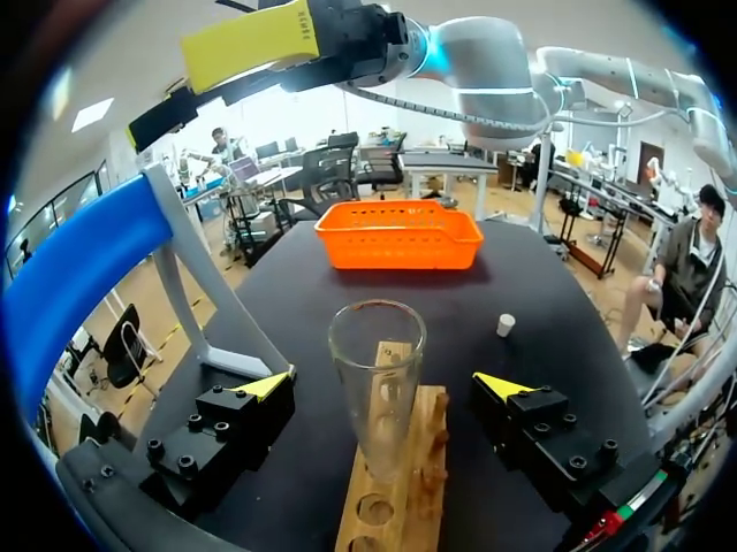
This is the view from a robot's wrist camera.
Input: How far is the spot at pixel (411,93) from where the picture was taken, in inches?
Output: 146.0
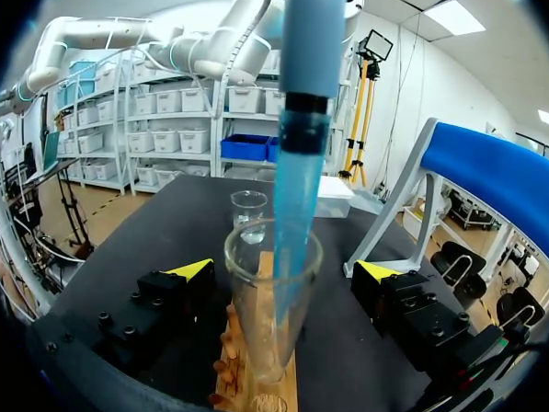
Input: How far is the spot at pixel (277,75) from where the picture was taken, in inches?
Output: 56.4
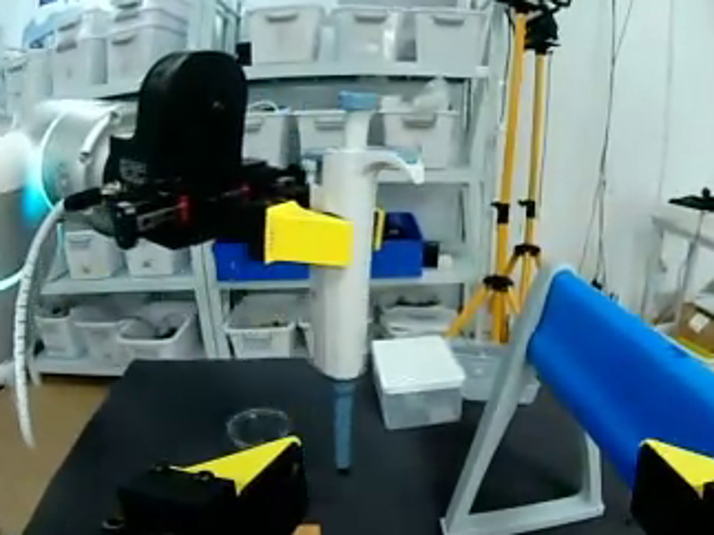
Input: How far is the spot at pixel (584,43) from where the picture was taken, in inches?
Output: 82.8
